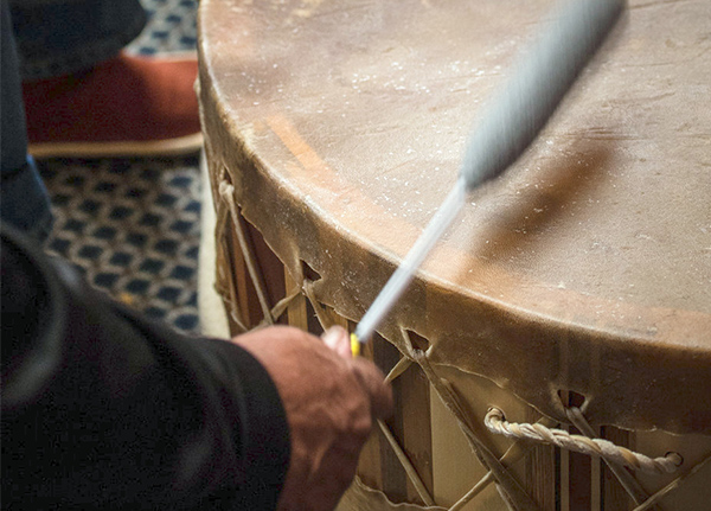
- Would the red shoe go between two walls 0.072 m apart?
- no
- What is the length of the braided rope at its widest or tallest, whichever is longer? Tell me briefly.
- It measures roughly 0.14 m.
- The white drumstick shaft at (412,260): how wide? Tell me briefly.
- I'd estimate 0.01 m.
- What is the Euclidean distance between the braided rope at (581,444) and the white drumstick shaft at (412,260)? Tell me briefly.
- Roughly 0.17 m in a straight line.
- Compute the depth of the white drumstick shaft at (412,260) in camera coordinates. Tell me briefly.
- Around 0.92 m.
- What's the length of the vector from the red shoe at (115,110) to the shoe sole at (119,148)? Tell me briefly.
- I'd say 0.05 m.
